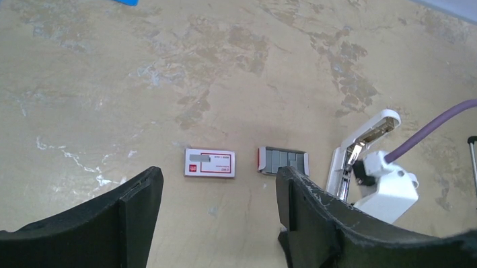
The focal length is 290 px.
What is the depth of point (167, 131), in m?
0.407
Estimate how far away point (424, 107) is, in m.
0.569
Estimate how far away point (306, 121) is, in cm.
47.8
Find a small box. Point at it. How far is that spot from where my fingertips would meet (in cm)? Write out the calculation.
Where the fingertips would meet: at (223, 173), depth ≈ 14.8 cm
Small box: at (207, 162), depth ≈ 39.4 cm
Forward = object depth − fingertip depth = 39.4 − 14.8 = 24.6 cm
Right of the fingertips ≈ -3.4 cm
Down from the fingertips ≈ 2.6 cm
Distance = √(forward² + right² + down²) = √(24.6² + (-3.4)² + 2.6²) = 25.0 cm
